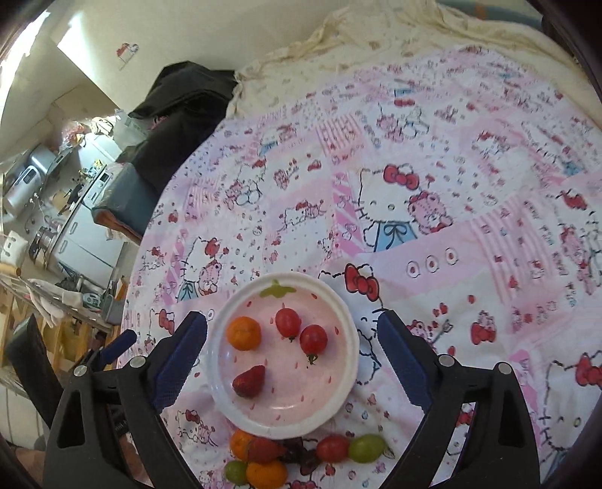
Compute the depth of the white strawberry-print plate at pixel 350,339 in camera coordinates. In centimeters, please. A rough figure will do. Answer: 21 cm
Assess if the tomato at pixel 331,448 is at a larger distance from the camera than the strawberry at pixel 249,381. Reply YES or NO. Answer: NO
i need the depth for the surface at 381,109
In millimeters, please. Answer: 362 mm
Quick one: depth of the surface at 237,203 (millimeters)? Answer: 430 mm
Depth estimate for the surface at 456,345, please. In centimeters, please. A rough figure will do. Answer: 16 cm
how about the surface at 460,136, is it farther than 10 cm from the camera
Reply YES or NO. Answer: YES
